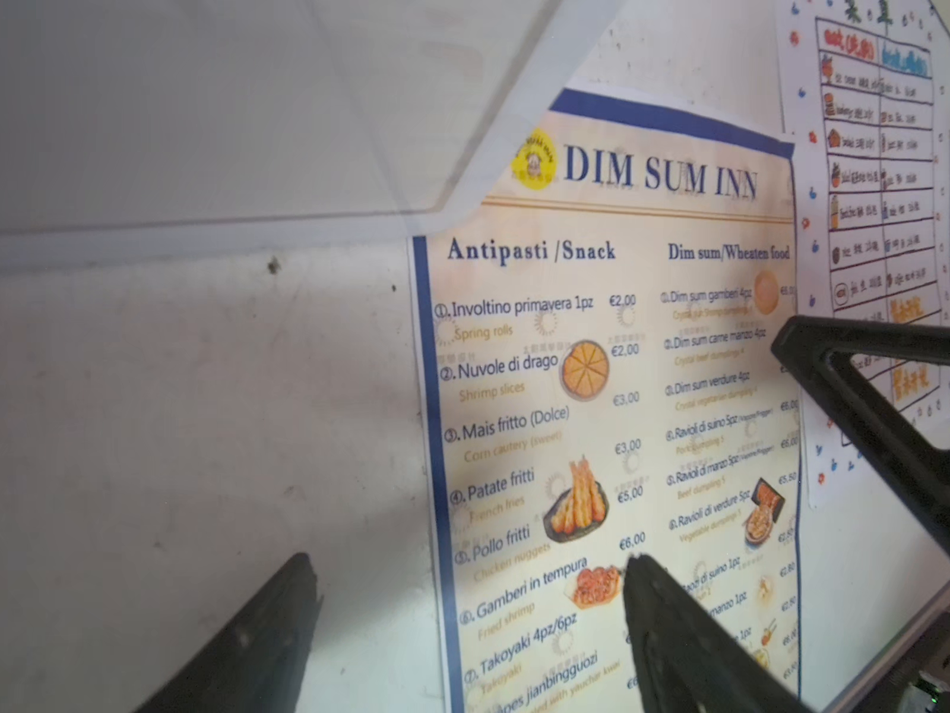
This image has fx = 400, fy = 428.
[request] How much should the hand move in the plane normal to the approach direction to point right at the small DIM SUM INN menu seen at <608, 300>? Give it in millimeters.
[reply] 52 millimeters to the right / 38 millimeters up
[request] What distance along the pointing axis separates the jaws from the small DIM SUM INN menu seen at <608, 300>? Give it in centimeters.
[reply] 7.5 centimeters
